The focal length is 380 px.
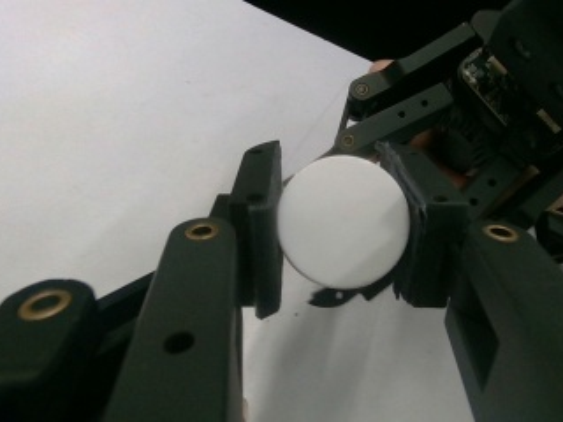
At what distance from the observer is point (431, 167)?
9.8 centimetres

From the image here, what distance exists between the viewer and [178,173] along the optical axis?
24.1 centimetres

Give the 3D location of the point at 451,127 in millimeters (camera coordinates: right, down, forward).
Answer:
(70, -35, 154)

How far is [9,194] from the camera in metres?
0.203

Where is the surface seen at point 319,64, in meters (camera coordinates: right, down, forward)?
(0.039, -0.153, 0.395)

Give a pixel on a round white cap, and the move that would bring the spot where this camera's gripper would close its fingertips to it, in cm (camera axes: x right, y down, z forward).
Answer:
(345, 222), offset (0.4, 0.7, -1.5)

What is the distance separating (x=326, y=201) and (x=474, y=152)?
0.092 meters

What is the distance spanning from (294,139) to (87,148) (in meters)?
0.142

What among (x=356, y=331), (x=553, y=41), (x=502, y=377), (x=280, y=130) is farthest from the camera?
(x=280, y=130)

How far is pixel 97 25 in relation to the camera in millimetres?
333

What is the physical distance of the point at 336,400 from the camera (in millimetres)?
173

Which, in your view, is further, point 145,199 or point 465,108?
point 145,199

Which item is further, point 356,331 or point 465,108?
point 356,331

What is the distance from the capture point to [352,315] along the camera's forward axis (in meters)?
0.205

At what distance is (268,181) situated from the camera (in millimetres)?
93

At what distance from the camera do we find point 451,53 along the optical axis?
148 millimetres

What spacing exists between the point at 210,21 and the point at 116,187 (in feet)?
0.812
